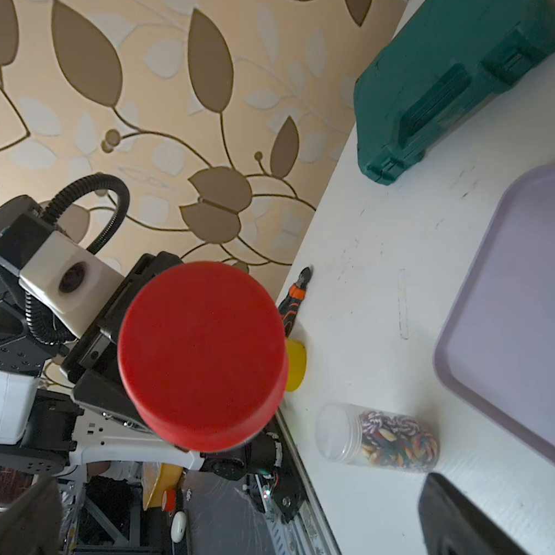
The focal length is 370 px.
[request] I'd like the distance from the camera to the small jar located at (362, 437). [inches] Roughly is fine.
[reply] 14 in from the camera.
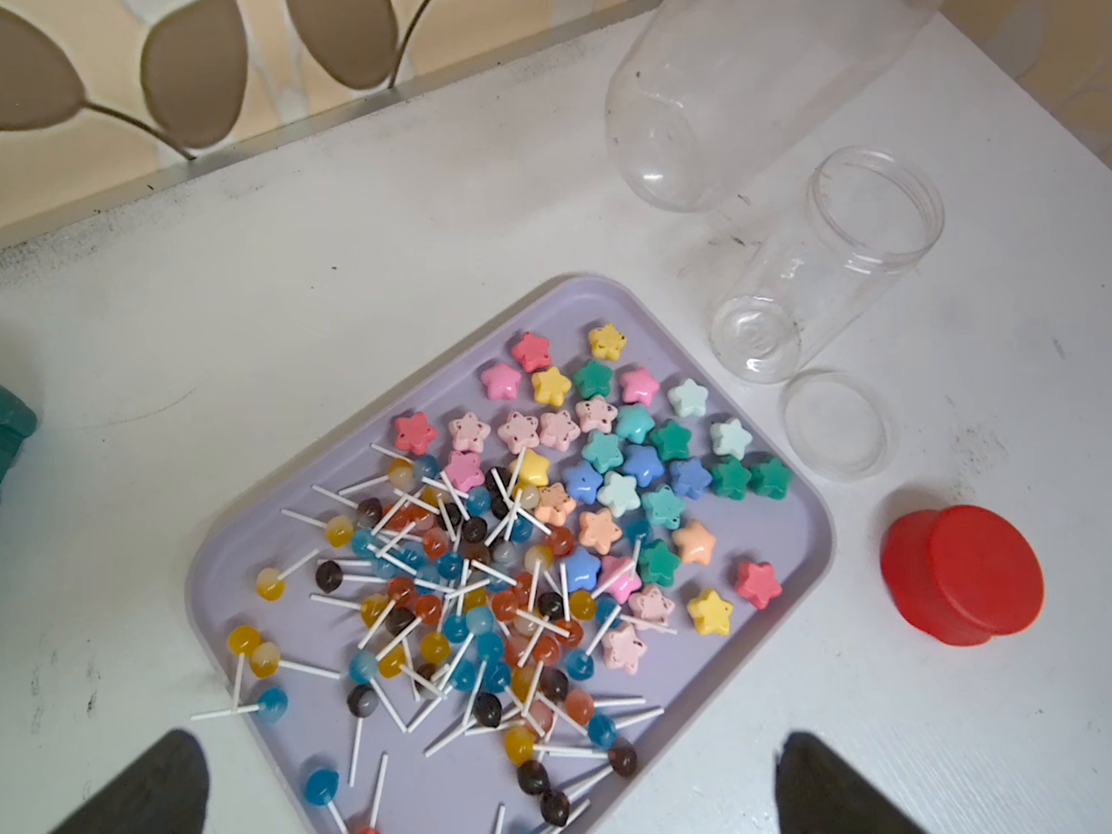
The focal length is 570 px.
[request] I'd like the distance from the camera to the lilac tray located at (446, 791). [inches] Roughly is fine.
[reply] 11 in from the camera.
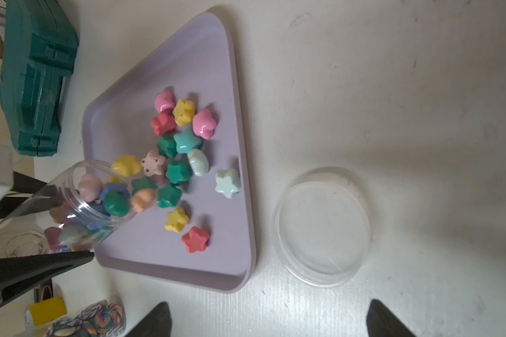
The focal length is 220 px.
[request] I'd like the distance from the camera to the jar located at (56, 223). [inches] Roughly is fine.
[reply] 8 in from the camera.
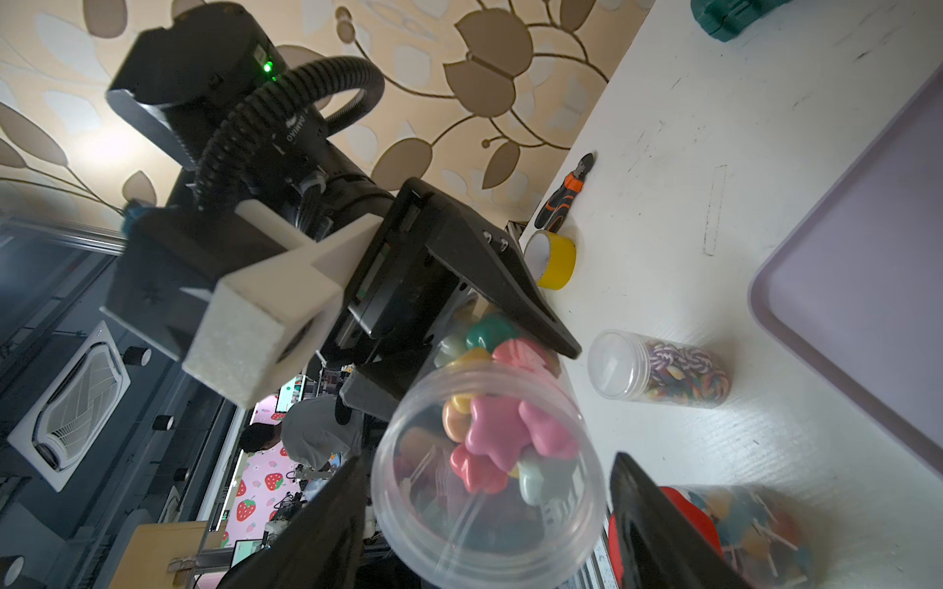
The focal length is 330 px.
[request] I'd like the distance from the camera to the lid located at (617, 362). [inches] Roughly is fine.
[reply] 11 in from the camera.
